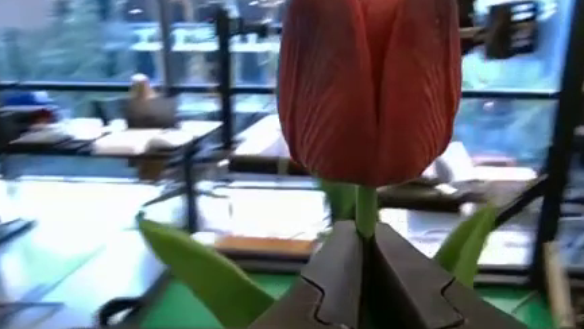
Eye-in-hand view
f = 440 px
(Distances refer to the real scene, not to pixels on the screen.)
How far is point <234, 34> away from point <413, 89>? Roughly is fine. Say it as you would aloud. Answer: One hundred nineteen centimetres
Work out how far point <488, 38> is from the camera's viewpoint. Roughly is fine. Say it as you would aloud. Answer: Forty-three centimetres
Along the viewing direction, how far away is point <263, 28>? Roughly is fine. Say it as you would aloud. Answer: One hundred thirty-two centimetres
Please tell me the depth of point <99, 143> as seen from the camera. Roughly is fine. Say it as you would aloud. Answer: Two hundred fifteen centimetres
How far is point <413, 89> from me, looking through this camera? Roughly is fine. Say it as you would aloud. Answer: Nine centimetres
